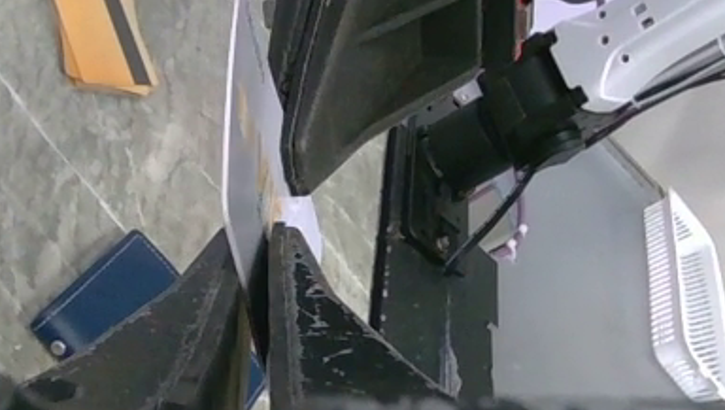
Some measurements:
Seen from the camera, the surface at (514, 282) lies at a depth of 71 cm.
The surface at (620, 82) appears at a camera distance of 56 cm.
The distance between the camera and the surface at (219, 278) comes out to 11 cm.
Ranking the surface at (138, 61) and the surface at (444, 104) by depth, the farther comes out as the surface at (444, 104).
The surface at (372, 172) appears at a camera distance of 62 cm.
